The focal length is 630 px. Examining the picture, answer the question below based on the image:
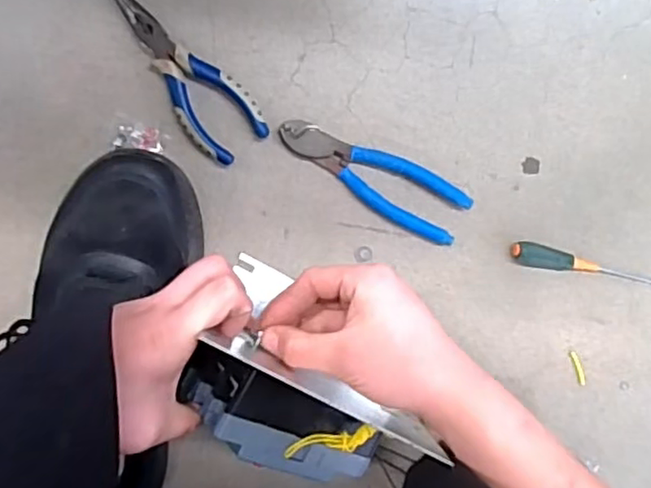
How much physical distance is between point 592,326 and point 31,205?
1.556 feet

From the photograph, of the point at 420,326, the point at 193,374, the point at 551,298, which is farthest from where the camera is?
the point at 551,298

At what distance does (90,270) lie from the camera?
1.518 ft

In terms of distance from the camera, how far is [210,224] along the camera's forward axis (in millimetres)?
523

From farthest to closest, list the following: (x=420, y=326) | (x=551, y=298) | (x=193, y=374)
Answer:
(x=551, y=298), (x=193, y=374), (x=420, y=326)

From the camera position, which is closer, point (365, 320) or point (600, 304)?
point (365, 320)

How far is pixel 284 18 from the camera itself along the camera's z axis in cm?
49.5

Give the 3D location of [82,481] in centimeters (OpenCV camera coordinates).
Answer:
(-11.6, 11.4, 33.5)

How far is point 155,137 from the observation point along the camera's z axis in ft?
1.66

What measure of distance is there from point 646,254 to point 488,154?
16.9 centimetres

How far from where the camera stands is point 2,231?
1.692ft

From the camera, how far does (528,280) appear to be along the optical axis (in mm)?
541

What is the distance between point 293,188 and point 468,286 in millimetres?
171

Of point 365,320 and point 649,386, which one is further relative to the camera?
point 649,386

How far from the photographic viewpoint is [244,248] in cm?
52.8

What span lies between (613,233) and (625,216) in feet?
0.06

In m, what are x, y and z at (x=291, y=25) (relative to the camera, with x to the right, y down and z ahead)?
(-0.026, -0.177, 0.496)

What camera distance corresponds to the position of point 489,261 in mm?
536

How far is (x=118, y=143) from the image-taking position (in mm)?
506

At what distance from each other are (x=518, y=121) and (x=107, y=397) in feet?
1.22

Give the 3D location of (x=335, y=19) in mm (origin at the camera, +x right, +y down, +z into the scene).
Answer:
(10, -184, 498)

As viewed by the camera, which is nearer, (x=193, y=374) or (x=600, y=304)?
(x=193, y=374)

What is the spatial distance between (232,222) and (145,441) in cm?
18.6
